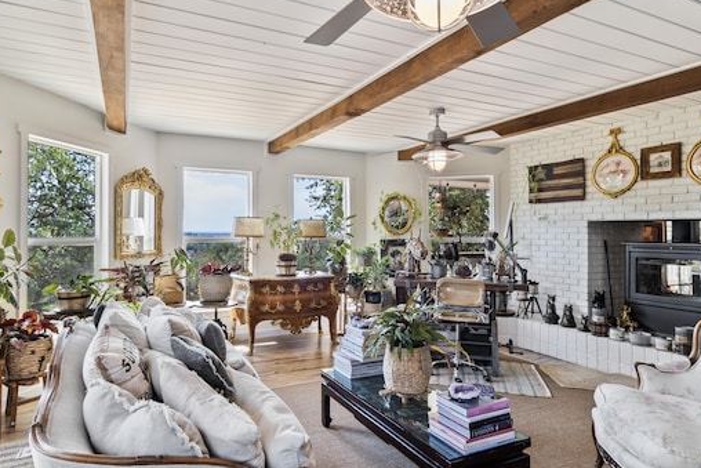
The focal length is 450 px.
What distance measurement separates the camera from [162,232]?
16.4 feet

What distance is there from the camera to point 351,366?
2.65 m

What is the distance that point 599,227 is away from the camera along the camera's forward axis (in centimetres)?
506

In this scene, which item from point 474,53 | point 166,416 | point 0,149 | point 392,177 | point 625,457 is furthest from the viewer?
point 392,177

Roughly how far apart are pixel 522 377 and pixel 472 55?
8.83 ft

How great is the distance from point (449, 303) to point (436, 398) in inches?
84.6

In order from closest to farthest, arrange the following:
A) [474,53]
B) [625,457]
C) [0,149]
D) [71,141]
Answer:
1. [625,457]
2. [474,53]
3. [0,149]
4. [71,141]

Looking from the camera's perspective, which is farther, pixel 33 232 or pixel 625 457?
pixel 33 232

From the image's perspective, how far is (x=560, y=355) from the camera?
4577 millimetres

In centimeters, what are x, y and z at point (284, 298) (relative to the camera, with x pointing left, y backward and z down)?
(68, -452, 67)

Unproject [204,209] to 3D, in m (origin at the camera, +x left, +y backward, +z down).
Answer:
(1.78, -5.35, -0.30)

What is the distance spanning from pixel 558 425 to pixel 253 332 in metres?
2.78

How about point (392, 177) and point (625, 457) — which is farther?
point (392, 177)

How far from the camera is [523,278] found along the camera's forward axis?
14.1ft

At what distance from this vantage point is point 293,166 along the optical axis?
19.4 ft

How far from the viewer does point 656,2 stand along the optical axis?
2.38m

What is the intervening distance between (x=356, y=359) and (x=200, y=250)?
10.6 ft

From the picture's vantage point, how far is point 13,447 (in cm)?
244

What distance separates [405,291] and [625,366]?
2.40 meters

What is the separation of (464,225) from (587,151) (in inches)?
66.3

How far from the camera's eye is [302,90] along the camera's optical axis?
12.0ft

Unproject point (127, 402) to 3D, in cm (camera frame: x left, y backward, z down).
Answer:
(64, -122, 48)

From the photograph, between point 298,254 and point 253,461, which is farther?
point 298,254
